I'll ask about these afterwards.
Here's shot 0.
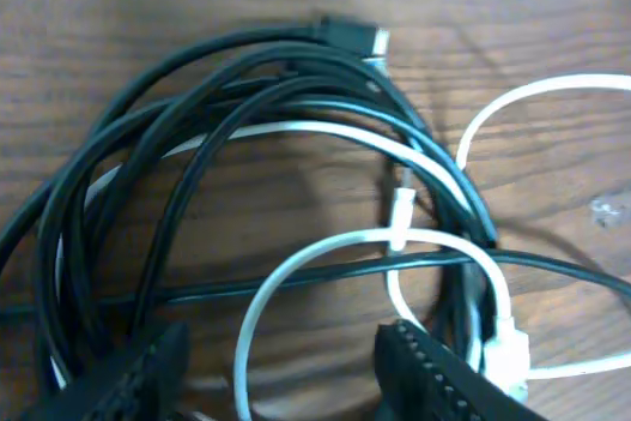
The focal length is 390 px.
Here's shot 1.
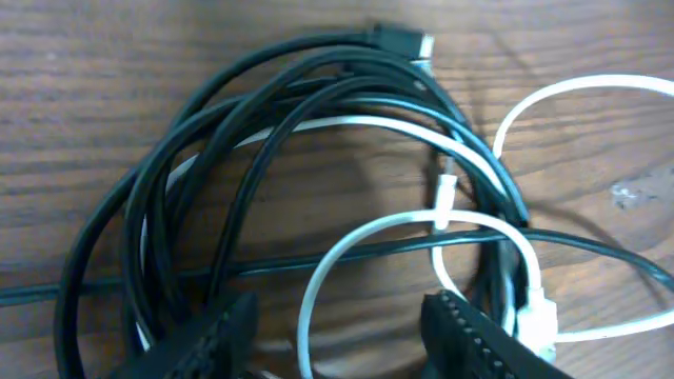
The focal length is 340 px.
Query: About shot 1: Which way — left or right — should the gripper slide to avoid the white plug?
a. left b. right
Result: a
